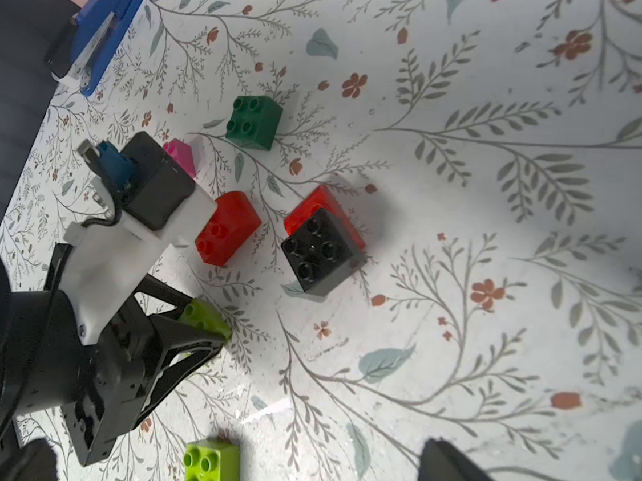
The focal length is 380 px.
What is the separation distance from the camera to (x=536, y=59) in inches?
8.43

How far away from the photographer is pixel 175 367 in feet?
0.765

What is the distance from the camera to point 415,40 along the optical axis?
0.813 feet

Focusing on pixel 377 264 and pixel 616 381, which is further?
pixel 377 264

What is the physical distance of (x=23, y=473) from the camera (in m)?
0.070

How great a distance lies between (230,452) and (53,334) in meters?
0.134

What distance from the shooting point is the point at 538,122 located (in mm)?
207

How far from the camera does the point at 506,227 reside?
0.204m

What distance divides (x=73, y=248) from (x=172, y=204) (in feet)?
0.187

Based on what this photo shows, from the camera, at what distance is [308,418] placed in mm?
230

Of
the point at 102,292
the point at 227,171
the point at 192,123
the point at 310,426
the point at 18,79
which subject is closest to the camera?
the point at 102,292

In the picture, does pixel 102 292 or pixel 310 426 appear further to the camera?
pixel 310 426

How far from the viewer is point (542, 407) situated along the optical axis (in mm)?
183

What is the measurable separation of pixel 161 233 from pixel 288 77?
0.554ft

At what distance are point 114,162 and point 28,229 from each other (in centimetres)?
45.3

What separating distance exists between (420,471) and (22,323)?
16.7 cm

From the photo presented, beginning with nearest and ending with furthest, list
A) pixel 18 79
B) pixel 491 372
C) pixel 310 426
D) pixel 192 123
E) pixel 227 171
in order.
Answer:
1. pixel 491 372
2. pixel 310 426
3. pixel 227 171
4. pixel 192 123
5. pixel 18 79

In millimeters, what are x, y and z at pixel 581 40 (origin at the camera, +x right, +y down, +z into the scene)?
(116, -86, 207)

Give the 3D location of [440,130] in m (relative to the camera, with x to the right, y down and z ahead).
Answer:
(0.062, -0.056, 0.229)

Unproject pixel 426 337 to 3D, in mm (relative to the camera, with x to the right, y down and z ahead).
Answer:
(50, 46, 210)

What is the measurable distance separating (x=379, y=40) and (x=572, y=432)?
0.218 m

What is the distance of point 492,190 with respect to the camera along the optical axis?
210 millimetres

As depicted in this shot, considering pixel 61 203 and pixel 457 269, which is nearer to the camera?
pixel 457 269
